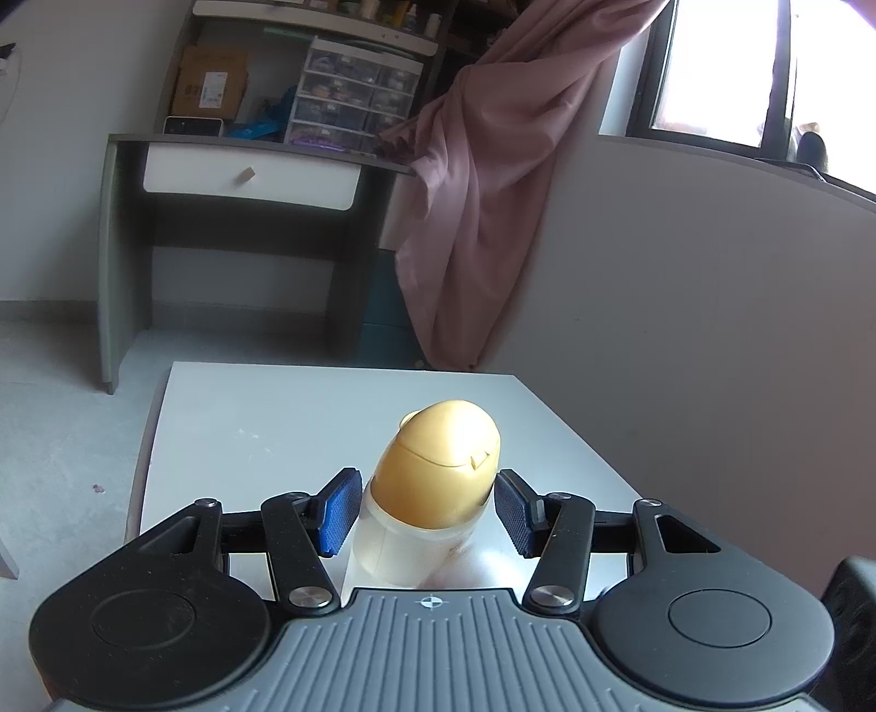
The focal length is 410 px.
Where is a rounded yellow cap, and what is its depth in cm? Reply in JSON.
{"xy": [433, 478], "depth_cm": 11.5}
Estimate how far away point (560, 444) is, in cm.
40.8
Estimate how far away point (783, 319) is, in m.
0.515
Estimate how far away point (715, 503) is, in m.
0.622
